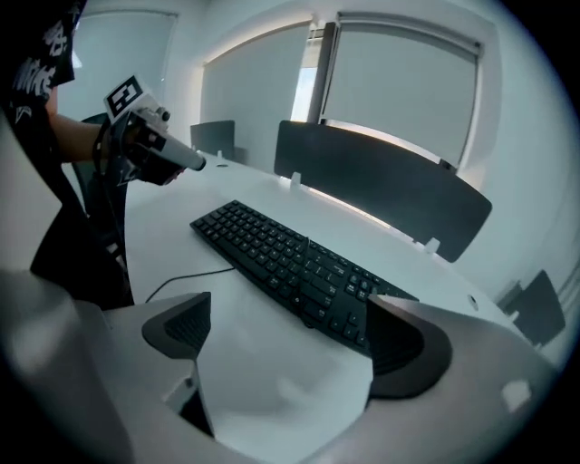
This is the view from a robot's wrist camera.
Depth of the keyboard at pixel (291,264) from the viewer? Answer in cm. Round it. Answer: About 20 cm.
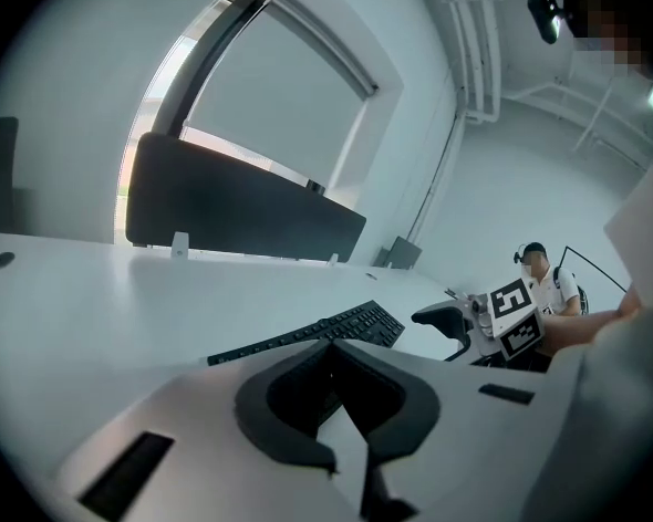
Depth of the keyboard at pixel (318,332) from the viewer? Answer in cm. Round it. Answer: About 27 cm.
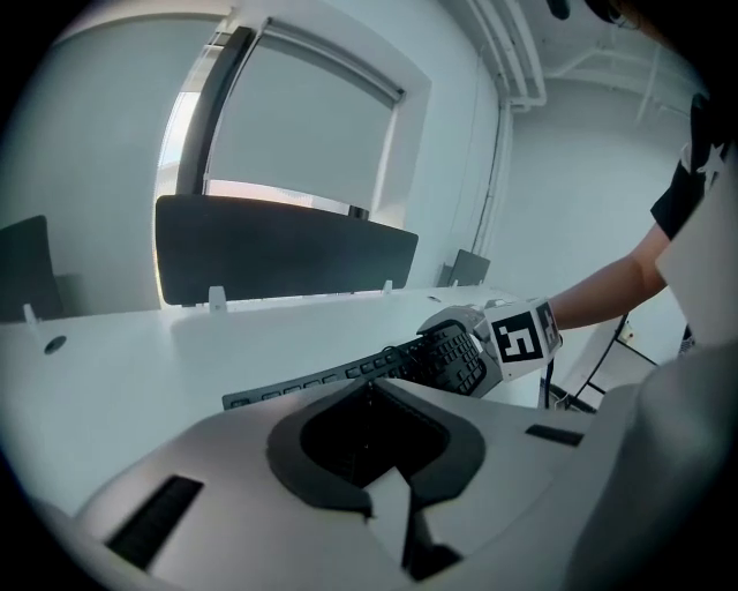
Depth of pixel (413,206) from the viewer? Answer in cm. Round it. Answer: About 69 cm.
